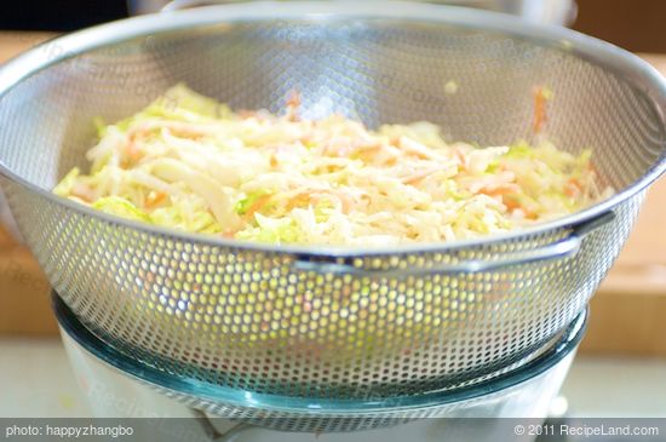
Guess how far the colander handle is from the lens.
About 49.0 cm

